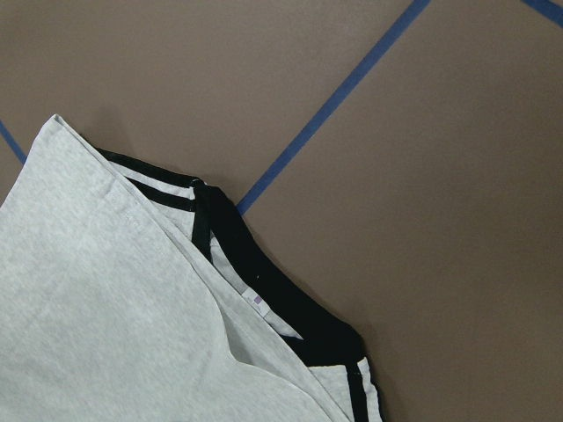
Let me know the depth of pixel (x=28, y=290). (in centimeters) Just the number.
43.1

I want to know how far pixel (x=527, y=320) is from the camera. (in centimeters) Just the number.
26.3

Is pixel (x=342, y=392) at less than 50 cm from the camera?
yes

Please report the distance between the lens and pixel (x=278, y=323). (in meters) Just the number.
0.323

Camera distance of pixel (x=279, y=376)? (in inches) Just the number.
12.5

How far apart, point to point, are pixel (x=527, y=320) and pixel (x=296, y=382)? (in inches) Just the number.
6.6

